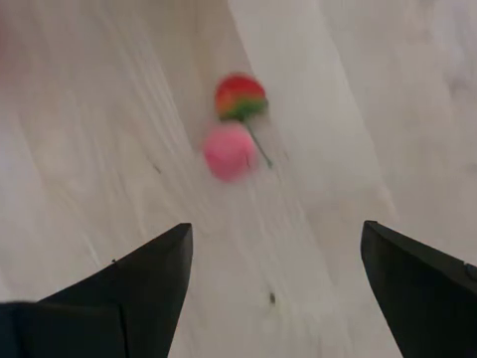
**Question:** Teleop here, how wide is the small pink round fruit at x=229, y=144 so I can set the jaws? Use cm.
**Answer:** 2.6

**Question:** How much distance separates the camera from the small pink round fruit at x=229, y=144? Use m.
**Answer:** 0.160

